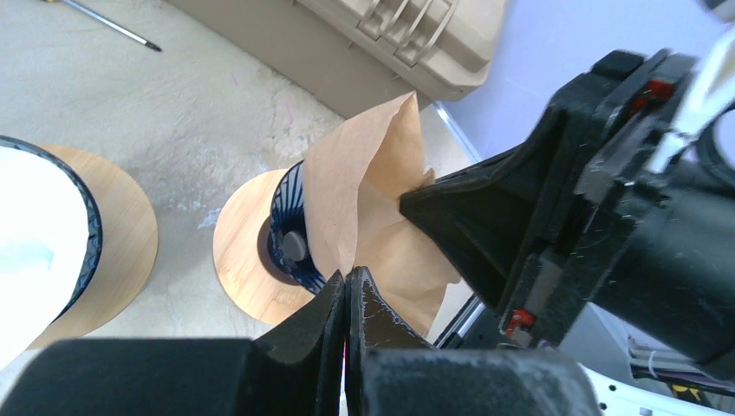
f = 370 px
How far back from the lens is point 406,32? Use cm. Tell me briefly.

The distance from the camera to point 406,32 is 31.0 centimeters.

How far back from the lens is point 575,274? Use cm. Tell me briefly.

The distance from the camera to point 575,274 is 11.2 centimeters.

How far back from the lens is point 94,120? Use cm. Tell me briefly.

The distance from the camera to point 94,120 is 36.0 centimeters.

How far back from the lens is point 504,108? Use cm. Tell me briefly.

The distance from the camera to point 504,108 is 55.8 centimeters.

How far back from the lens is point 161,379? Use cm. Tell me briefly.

The distance from the camera to point 161,379 is 3.1 centimeters.

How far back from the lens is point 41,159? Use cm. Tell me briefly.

The distance from the camera to point 41,159 is 14.7 centimeters.

